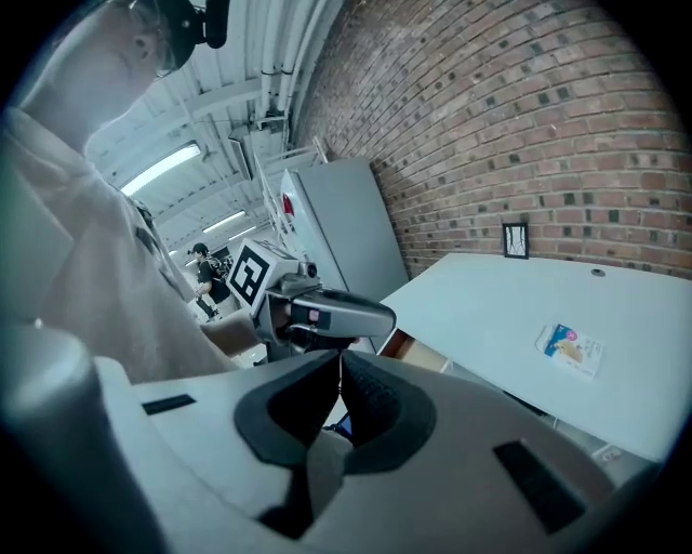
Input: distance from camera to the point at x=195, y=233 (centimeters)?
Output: 342 cm
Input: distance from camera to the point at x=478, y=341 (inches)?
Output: 13 in
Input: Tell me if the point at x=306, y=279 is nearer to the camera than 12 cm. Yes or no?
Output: No
